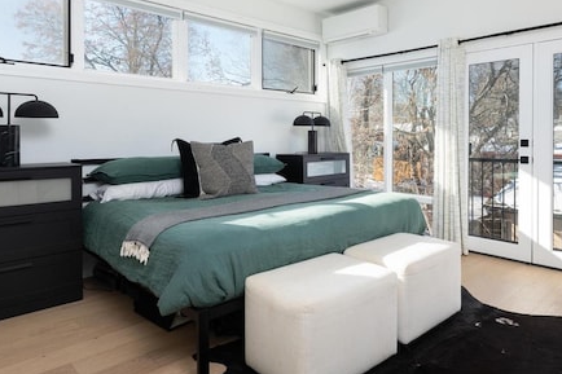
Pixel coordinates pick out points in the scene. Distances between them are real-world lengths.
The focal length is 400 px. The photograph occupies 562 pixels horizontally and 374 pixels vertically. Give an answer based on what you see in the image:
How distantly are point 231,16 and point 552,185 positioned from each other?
359cm

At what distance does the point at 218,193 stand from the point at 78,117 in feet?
4.39

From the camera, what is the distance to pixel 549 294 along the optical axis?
2803 mm

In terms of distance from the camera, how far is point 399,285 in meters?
2.09

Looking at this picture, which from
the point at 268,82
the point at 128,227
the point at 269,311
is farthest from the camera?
the point at 268,82

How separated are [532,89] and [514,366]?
2.52 metres

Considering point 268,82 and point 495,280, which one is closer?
point 495,280

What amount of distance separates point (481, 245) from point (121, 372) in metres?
3.32

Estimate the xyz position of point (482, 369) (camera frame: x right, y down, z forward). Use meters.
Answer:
(0.98, 0.88, 1.89)

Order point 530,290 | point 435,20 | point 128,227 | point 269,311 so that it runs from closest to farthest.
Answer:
point 269,311 < point 128,227 < point 530,290 < point 435,20

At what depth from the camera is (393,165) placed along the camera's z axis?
15.4 feet

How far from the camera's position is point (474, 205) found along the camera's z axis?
12.9ft

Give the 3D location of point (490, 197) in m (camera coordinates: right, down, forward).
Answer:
(2.09, 0.10, 3.78)

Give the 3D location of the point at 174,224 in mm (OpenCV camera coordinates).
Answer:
(-546, 189, 2176)

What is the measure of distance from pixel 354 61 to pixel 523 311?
344cm

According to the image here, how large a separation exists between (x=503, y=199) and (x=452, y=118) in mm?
935

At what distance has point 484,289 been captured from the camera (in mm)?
2953

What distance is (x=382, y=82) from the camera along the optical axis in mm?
4680

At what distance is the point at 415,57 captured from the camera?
4.25m

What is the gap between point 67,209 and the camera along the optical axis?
298cm

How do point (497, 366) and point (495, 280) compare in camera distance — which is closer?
point (497, 366)

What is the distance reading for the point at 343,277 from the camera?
74.9 inches

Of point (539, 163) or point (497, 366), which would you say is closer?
point (497, 366)
